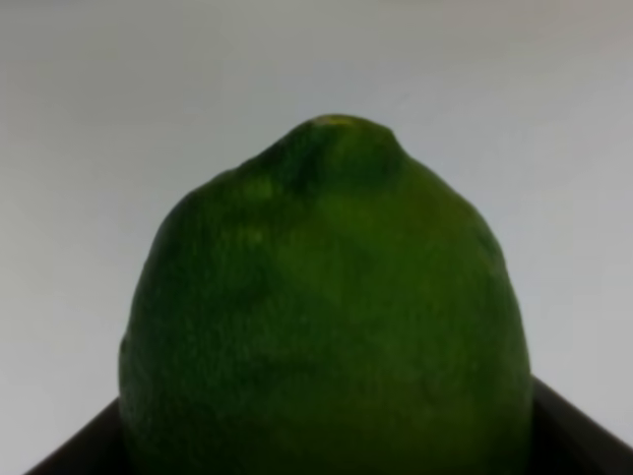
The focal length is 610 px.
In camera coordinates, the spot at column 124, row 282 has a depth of 24cm.
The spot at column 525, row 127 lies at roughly 25cm from the camera.
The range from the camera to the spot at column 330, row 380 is 7cm.
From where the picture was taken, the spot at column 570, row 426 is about 10cm away.
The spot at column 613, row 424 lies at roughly 28cm from the camera.
